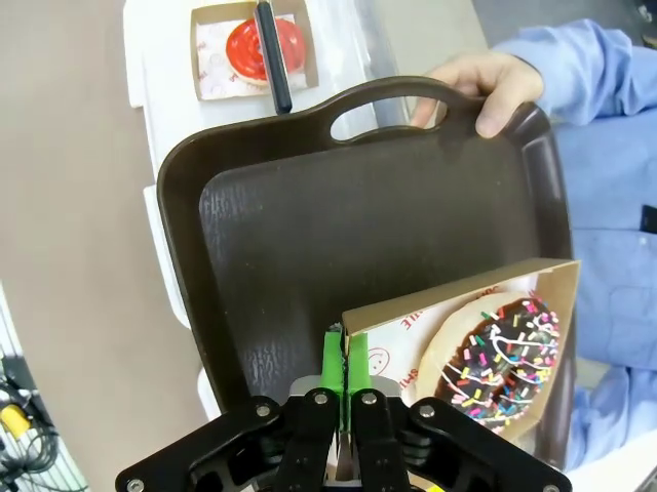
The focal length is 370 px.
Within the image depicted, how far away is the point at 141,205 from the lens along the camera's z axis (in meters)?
0.398

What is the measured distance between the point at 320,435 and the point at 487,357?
12.6 cm

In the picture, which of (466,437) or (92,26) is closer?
(466,437)

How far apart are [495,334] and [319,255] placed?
10.7 cm

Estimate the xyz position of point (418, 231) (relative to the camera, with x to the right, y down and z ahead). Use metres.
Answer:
(0.053, -0.014, 0.229)

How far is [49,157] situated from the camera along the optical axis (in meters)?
0.357

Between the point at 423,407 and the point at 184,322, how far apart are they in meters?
0.370

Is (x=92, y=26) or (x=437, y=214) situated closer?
(x=437, y=214)

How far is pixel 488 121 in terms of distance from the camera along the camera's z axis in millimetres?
225

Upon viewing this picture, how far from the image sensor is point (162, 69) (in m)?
0.374

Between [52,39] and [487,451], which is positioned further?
[52,39]

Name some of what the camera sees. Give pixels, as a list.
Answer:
- card box (431,309)

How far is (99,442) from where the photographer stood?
15.48 inches

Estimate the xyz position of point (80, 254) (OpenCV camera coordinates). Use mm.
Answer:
(-307, 1, 379)

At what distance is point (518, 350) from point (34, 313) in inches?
20.36

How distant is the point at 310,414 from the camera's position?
0.094m

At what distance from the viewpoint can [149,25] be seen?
359 millimetres

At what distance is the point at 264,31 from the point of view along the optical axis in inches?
9.33
